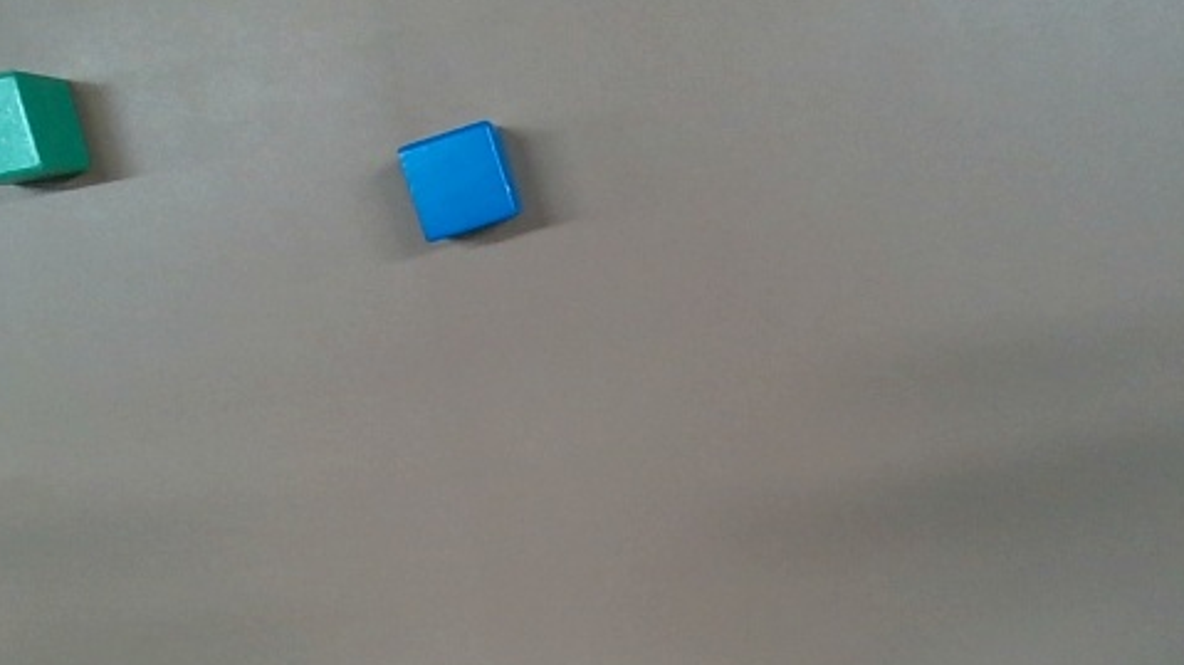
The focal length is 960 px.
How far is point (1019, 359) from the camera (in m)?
0.547
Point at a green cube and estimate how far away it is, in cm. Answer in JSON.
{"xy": [11, 122], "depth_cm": 48.2}
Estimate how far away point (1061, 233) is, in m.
0.530
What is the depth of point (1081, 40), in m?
0.505
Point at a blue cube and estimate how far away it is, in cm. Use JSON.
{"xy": [456, 171], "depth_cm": 47.5}
